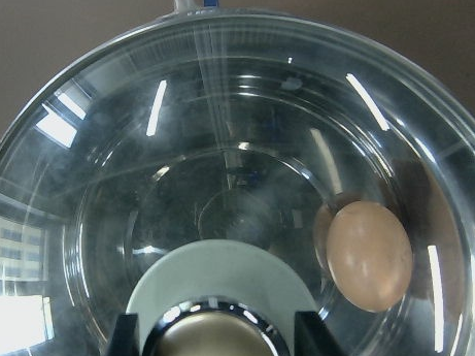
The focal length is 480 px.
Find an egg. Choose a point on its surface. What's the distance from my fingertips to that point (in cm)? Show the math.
Where the fingertips would meet: at (217, 339), depth ≈ 16.0 cm
Egg: at (368, 245), depth ≈ 24.3 cm
Forward = object depth - fingertip depth = 24.3 - 16.0 = 8.3 cm
Right of the fingertips ≈ 8.3 cm
Down from the fingertips ≈ -1.7 cm
Distance = √(forward² + right² + down²) = √(8.3² + 8.3² + (-1.7)²) = 11.9 cm
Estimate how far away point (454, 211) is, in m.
0.205
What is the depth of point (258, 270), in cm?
16.1
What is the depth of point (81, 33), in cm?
34.0
